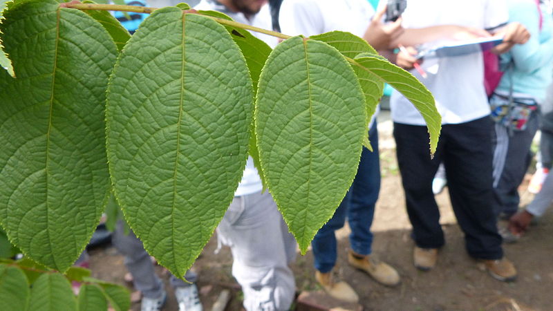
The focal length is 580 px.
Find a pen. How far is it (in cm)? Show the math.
Location: (415, 63)
Edge pixels: (399, 44), (426, 77)
Size in pixels = sqrt((426 - 399)^2 + (77 - 44)^2) = 43 px
Real size ≈ 12.6 cm
Depth = focal length * real size / size in pixels = 580 * 12.6 / 43 = 170.0 cm
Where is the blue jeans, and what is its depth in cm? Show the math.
Location: (352, 211)
Edge pixels: (326, 271), (375, 122)
Size in pixels = sqrt((375 - 326)^2 + (271 - 122)^2) = 157 px
Real size ≈ 55.1 cm
Depth = focal length * real size / size in pixels = 580 * 55.1 / 157 = 203.6 cm
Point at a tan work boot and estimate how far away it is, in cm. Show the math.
Location: (375, 269)
Edge pixels: (348, 254), (399, 282)
Size in pixels = sqrt((399 - 348)^2 + (282 - 254)^2) = 58 px
Real size ≈ 22.4 cm
Depth = focal length * real size / size in pixels = 580 * 22.4 / 58 = 224.0 cm
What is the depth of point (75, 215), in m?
0.753
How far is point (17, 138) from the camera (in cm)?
74.4
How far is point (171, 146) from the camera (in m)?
0.728
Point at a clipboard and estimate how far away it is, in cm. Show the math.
Location: (461, 48)
Edge pixels: (415, 56), (502, 40)
Size in pixels = sqrt((502 - 415)^2 + (56 - 40)^2) = 88 px
Real size ≈ 26.7 cm
Depth = focal length * real size / size in pixels = 580 * 26.7 / 88 = 176.0 cm
